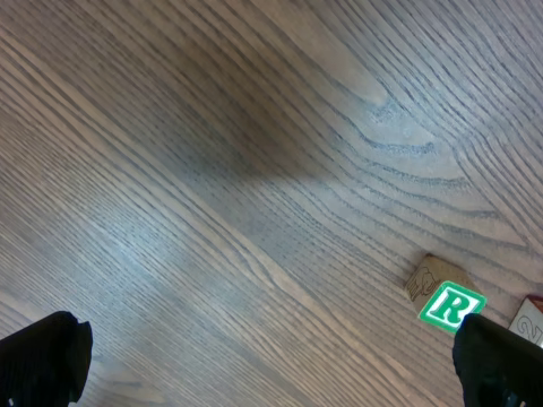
[request] Say whether the green-bordered cube seen at (445, 295) is left of the gripper. Return JSON.
[reply] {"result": false}
[request] In the approach direction, what's the distance between the fingertips and the green-bordered cube seen at (445, 295) (centimetres)? Return JSON.
[reply] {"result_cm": 9.8}
